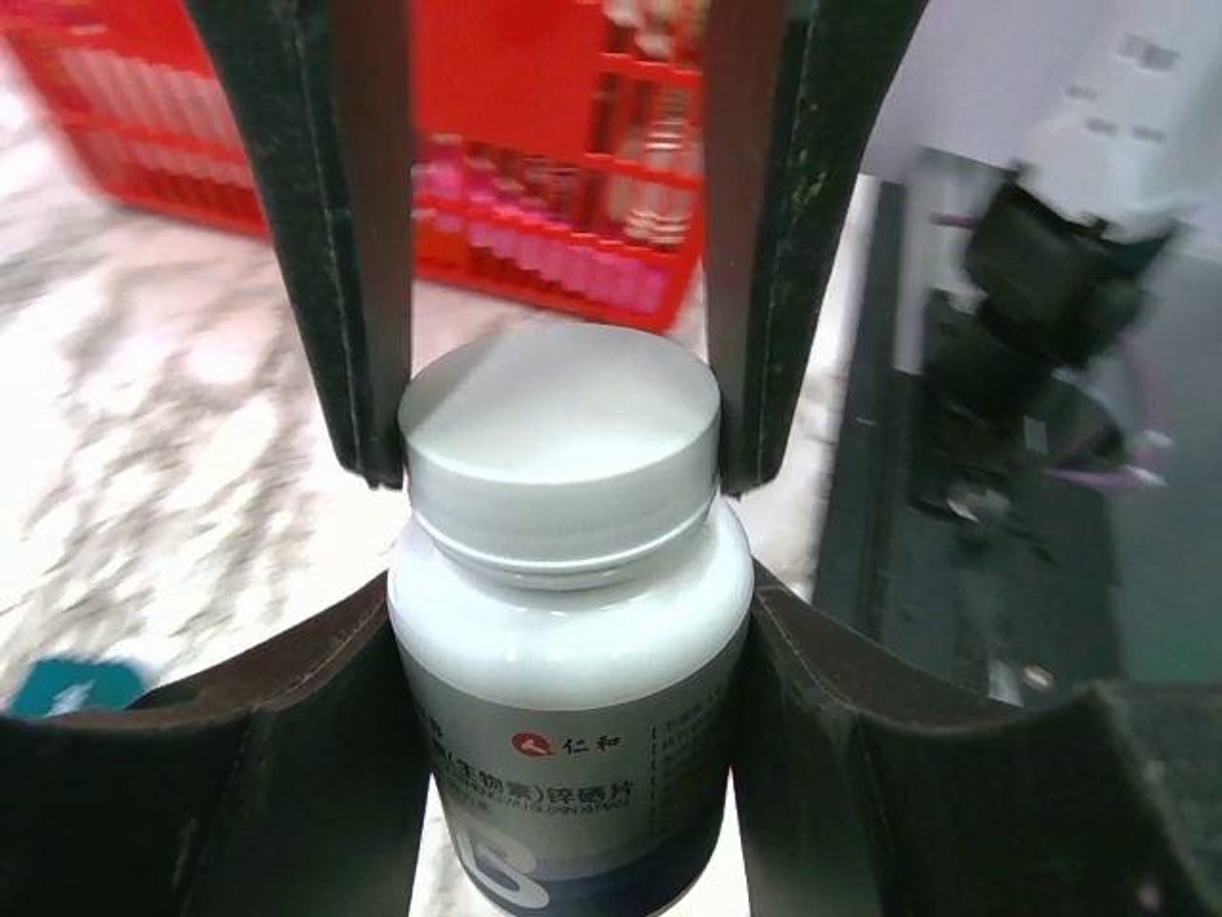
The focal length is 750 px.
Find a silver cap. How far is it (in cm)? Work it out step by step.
Position in the image: (558, 430)
Edge pixels: (406, 446), (717, 458)
Span in pixels = sqrt((717 - 406)^2 + (458 - 446)^2) = 311 px
True span: about 3.5 cm
Depth = focal length * true span / span in pixels = 750 * 3.5 / 311 = 8.4 cm
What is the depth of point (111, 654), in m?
0.30
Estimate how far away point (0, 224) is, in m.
0.45
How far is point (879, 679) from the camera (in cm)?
8.1
